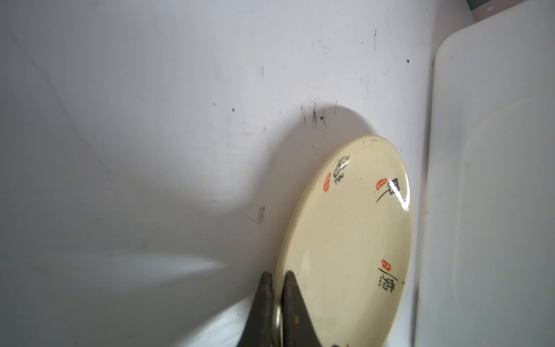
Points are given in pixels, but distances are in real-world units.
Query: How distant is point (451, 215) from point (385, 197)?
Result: 11.2 centimeters
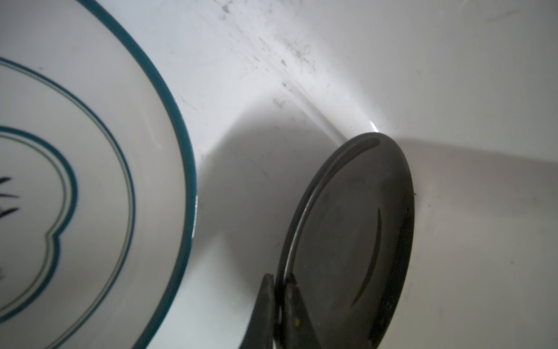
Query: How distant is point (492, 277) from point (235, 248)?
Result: 18.6 centimeters
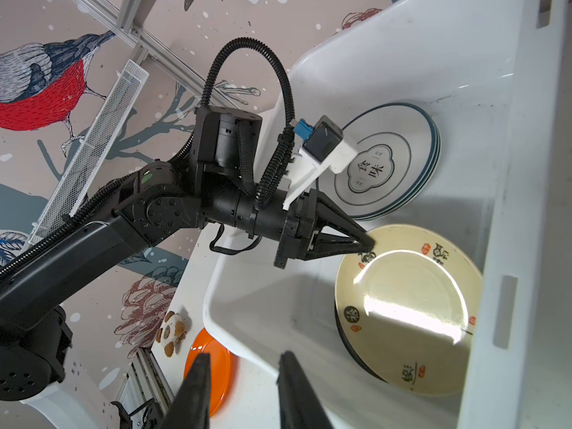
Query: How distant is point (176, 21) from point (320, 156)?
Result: 59.2 centimeters
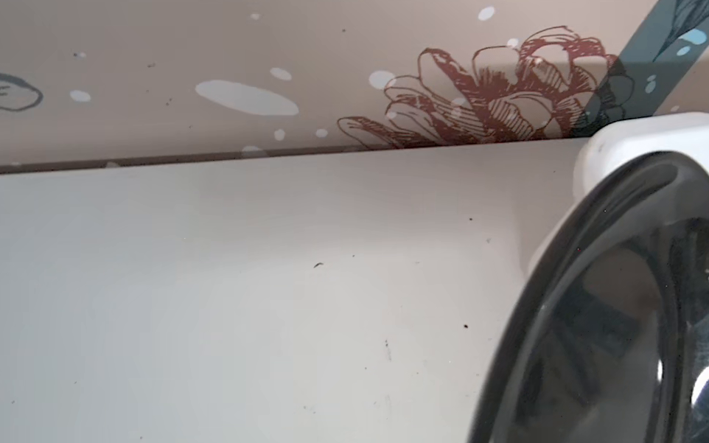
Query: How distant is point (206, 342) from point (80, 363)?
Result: 7.0 centimeters
